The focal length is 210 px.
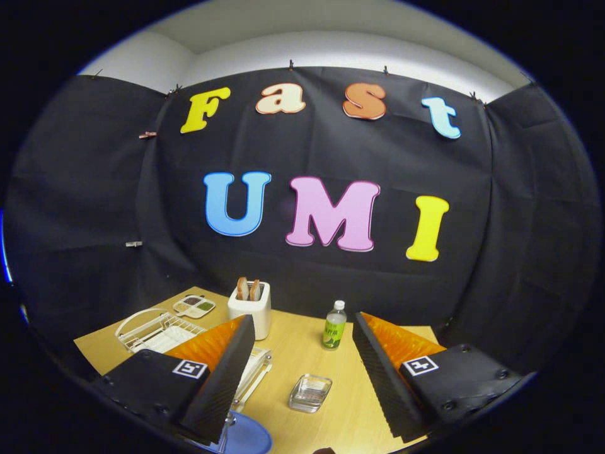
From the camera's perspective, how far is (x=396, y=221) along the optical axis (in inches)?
28.99

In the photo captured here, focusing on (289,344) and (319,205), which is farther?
(319,205)

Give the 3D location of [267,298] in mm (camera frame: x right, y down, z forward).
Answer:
(-113, 261, 617)

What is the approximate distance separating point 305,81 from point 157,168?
936 millimetres

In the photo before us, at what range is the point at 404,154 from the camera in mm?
706

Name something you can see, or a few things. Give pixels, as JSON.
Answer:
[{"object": "clear-framed dish rack", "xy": [253, 372]}]

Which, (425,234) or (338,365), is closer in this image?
(338,365)

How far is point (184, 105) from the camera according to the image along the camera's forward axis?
855 millimetres

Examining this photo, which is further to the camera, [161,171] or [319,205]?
[161,171]

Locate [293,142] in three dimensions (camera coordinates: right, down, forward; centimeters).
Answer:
(-3.6, -39.6, 77.6)

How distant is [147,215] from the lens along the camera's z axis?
898 mm

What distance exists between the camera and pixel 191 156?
861 mm

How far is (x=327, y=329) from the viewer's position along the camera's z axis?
52.3cm

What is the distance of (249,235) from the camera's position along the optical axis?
83.6cm

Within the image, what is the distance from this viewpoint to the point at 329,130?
74.4 centimetres

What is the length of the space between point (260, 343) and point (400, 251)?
63.9 cm

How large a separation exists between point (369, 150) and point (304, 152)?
259mm

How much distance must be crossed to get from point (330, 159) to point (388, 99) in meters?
0.45
